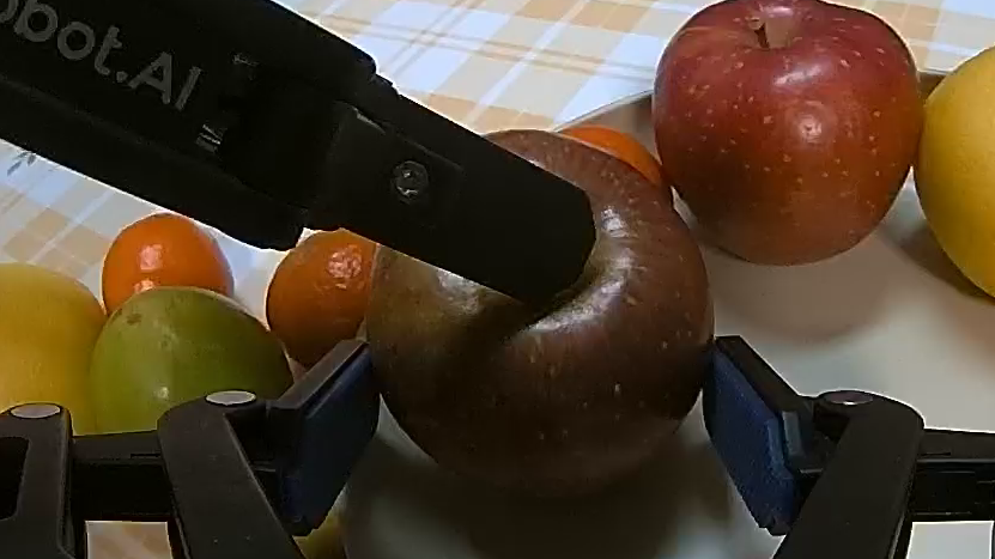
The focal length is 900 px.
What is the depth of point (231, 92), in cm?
6.8
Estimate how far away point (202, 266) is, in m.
0.21
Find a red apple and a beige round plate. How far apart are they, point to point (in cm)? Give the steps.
Red apple: pixel (784, 95), depth ≈ 17.5 cm
Beige round plate: pixel (884, 316), depth ≈ 18.9 cm
Difference in the image plane ≈ 5.6 cm
Depth difference = 18.9 - 17.5 = 1.4 cm
Total distance = √(difference in the image plane² + depth difference²) = √(5.6² + 1.4²) = 5.8 cm
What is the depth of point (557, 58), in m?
0.31
